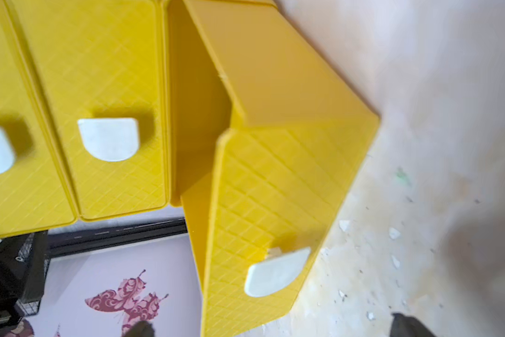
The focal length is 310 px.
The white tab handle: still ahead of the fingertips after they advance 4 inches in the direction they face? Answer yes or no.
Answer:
No.
